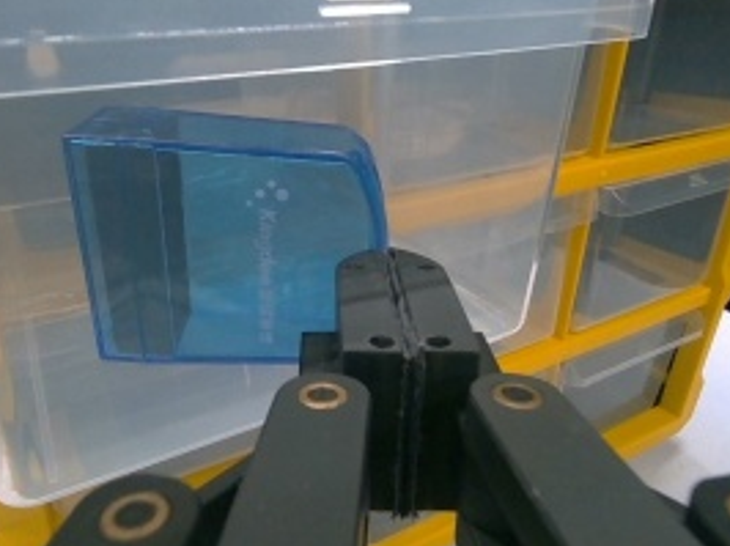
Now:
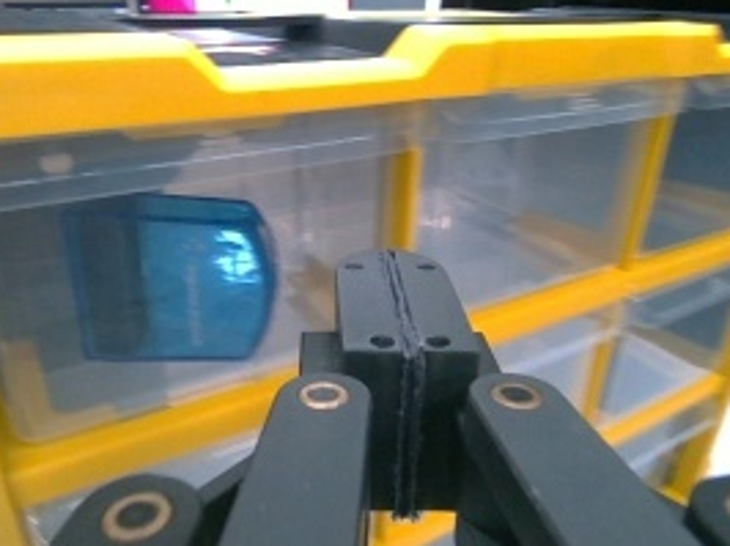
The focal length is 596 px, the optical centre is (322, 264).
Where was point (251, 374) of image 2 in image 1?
hidden
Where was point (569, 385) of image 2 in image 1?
[535, 274]
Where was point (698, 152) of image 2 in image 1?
[671, 41]
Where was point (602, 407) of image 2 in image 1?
[579, 310]
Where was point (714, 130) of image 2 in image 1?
[689, 19]
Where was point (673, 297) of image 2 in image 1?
[648, 192]
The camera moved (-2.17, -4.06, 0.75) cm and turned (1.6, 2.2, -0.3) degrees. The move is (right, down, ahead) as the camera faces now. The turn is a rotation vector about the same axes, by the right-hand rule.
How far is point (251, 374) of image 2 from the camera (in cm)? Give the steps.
In image 1: hidden, so can't triangulate
Depth ≈ 18.2 cm
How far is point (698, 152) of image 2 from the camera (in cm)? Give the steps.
In image 1: (671, 41)
Lens distortion: small
Without the rotation = (671, 41) rotated by (-1.6, -2.2, 0.3) degrees = (639, 66)
Disparity in y = 66 - 152 = -86 px
Pixels from centre = 66 - 264 = -198 px
Depth = (focal length × move down - pixels from centre × move ahead) / disparity = (596 × (-4.06) - (-198) × 0.75) / (-86) = (-2419.76 - (-148.5)) / (-86) = -2271.26 / (-86) = 26.4 cm
